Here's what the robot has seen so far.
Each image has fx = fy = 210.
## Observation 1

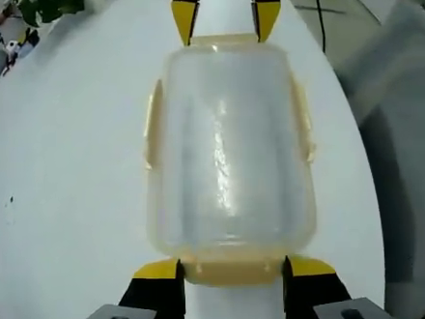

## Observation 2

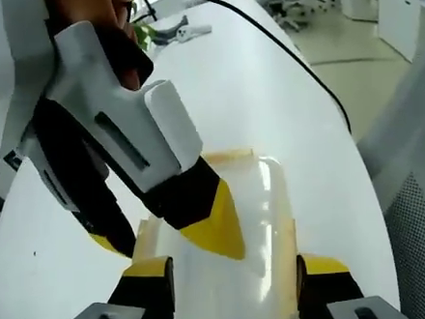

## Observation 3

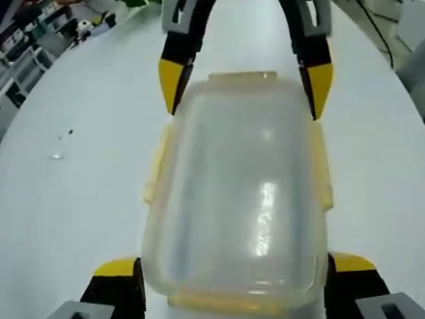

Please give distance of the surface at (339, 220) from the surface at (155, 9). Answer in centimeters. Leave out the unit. 87.5
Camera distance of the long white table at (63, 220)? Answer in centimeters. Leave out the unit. 22.4
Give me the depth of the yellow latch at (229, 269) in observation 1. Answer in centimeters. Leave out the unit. 10.8
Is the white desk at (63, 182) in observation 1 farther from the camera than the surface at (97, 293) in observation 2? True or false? True.
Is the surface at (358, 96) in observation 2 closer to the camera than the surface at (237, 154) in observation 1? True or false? False.
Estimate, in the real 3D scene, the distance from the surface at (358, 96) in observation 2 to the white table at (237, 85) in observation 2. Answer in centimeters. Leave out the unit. 147.4
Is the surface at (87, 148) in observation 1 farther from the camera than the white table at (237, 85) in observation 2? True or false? False.
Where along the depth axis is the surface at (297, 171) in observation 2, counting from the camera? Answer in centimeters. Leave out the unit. 21.9
